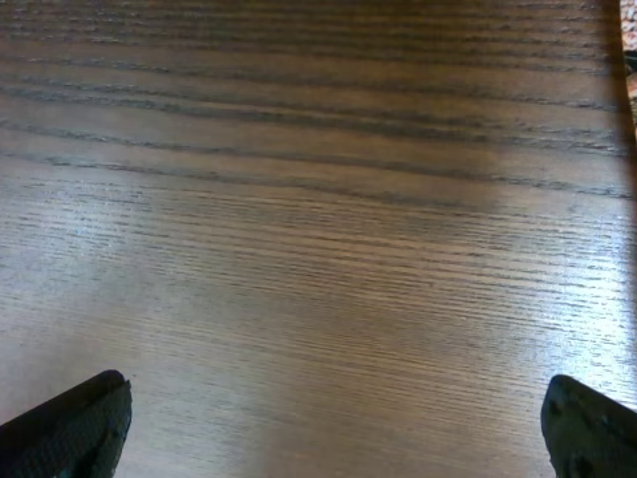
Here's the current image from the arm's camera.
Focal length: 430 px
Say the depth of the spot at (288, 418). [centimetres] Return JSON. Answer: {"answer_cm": 18}
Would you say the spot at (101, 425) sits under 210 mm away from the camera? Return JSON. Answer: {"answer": true}
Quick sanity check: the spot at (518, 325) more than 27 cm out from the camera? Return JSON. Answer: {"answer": false}
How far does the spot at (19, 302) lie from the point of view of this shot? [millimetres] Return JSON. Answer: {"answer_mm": 190}
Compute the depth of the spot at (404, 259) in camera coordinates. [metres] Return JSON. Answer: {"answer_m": 0.13}
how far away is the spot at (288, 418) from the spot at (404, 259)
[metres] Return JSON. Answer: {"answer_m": 0.10}
